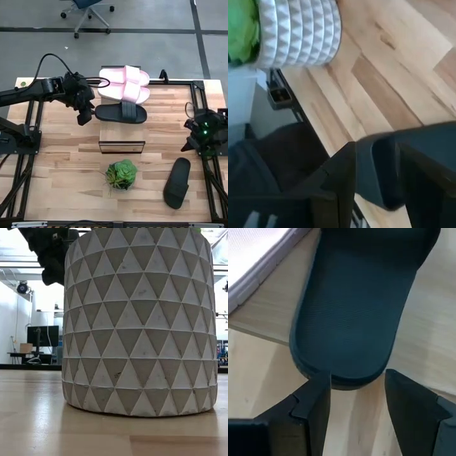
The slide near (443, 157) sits 15.0 centimetres from the gripper's fingertips.
